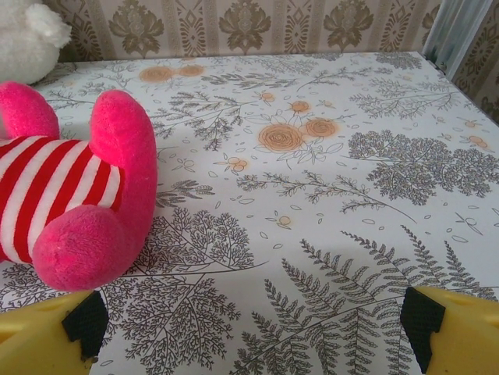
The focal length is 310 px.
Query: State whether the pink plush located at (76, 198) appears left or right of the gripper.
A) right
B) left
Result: B) left
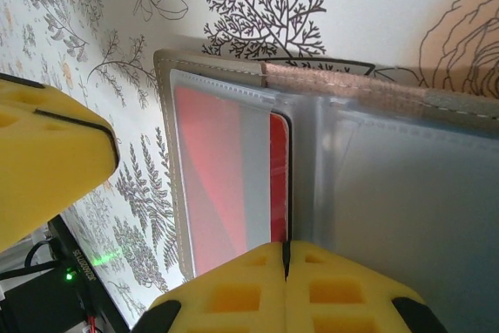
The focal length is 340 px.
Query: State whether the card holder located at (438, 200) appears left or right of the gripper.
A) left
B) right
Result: B) right
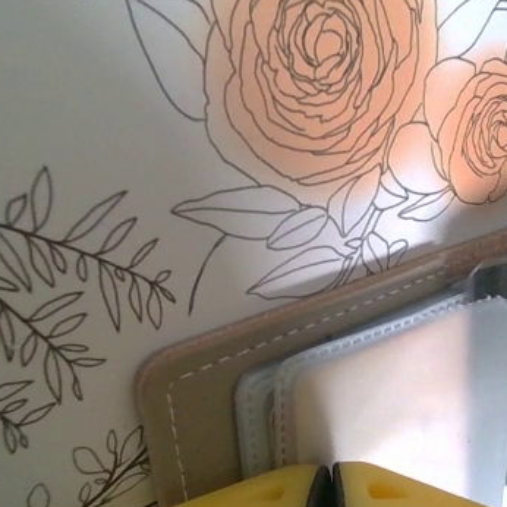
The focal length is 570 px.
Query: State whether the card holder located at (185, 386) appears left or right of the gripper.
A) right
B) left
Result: B) left
